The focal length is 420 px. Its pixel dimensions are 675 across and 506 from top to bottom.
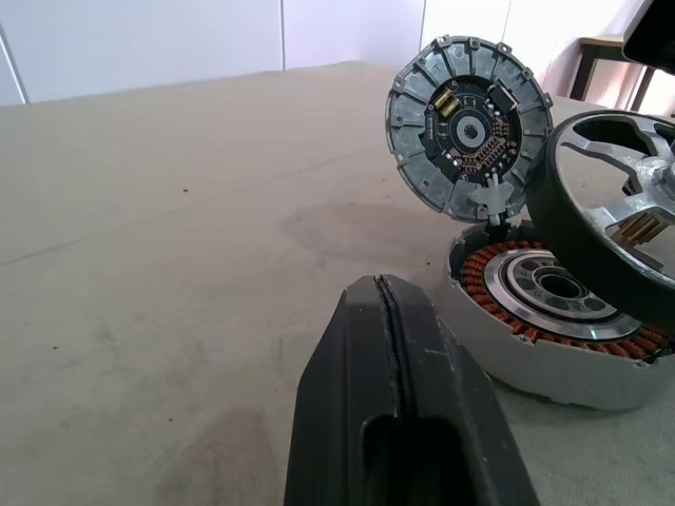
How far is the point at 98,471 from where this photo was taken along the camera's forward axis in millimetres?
121

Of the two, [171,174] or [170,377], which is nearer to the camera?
[170,377]

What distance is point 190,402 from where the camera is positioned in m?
0.142

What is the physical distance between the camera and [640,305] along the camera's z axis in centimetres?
10.8

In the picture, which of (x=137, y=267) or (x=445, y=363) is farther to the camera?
(x=137, y=267)

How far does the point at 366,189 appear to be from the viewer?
0.961ft

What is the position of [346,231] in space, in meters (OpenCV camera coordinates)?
(0.005, -0.015, 0.244)

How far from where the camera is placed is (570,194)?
0.393ft

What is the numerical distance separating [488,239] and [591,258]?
0.081 m

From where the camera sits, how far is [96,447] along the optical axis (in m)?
0.127

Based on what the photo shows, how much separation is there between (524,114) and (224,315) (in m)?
0.171

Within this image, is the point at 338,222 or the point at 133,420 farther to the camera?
the point at 338,222

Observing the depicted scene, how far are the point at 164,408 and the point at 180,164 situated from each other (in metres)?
0.229

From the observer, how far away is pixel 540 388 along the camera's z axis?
0.141 m

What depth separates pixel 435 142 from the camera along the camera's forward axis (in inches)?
7.61

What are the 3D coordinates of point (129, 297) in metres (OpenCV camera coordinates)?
(-0.095, 0.019, 0.187)

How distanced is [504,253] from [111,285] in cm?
18.2
